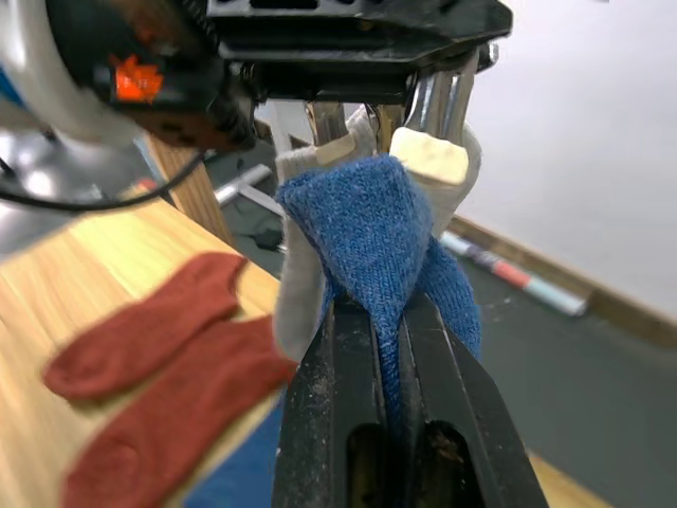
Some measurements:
Prompt: Tell me how far into the scene point [65, 131] sits, measured from the camera. In centimeters, please. Round it.
Response: Around 12 cm

Prompt: What's the depth of point [398, 56] in this frame (centimeters)? Round it.
Response: Around 10 cm

Prompt: distance from camera to point [417, 128] (centimeters)? Round it.
Response: Around 11 cm

Prompt: Could you work out the distance between point [398, 56] and point [417, 128] (centimeters)? Round it.
Response: Around 2 cm

Prompt: How far back from the lens is point [20, 446] (centimeters)? Round it.
Response: Around 30 cm

